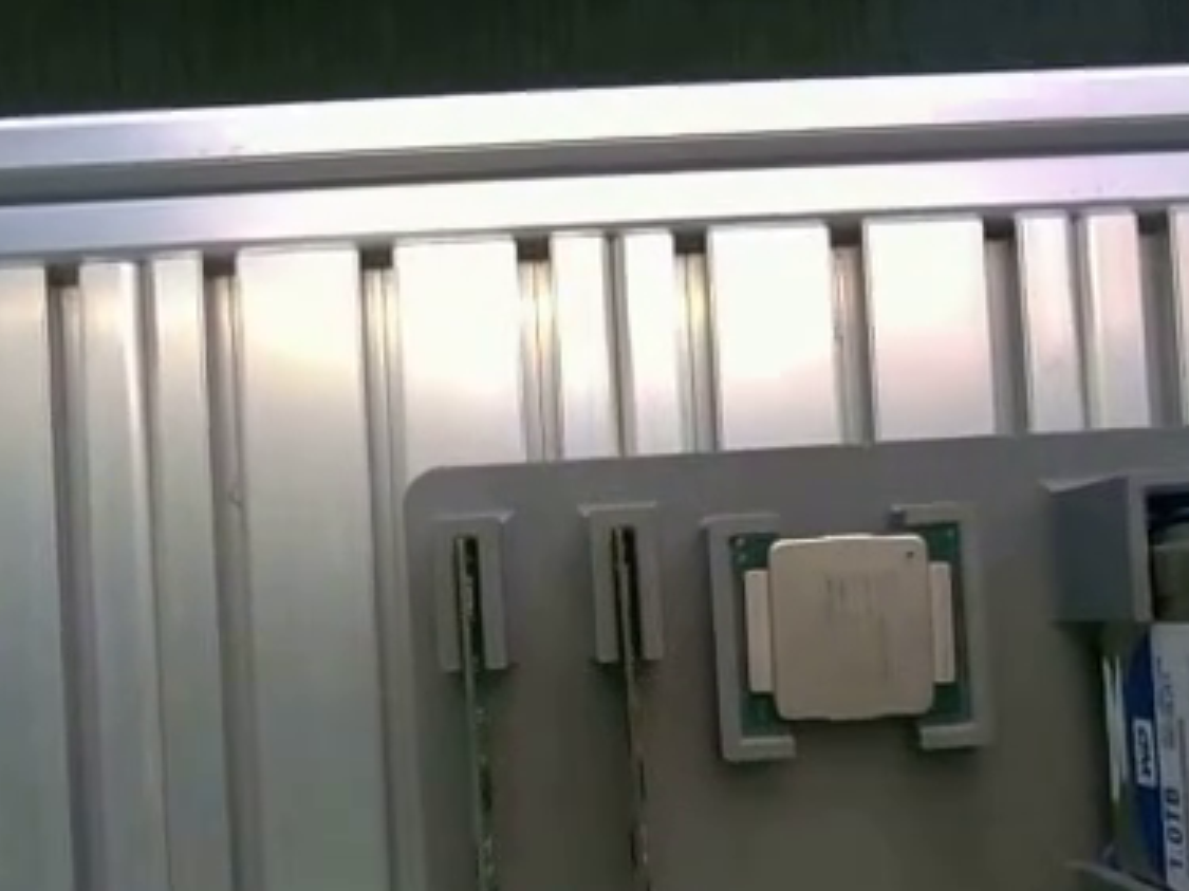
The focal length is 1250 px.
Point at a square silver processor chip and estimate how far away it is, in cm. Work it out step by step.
Location: (848, 597)
Edge pixels: (851, 537), (851, 718)
Apparent span = 718 - 537 = 181 px
Actual span: about 4.3 cm
Distance from the camera = focal length * actual span / apparent span = 1250 * 4.3 / 181 = 29.7 cm
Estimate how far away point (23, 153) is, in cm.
31.5
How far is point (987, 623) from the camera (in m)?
0.309
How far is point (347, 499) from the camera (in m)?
0.315
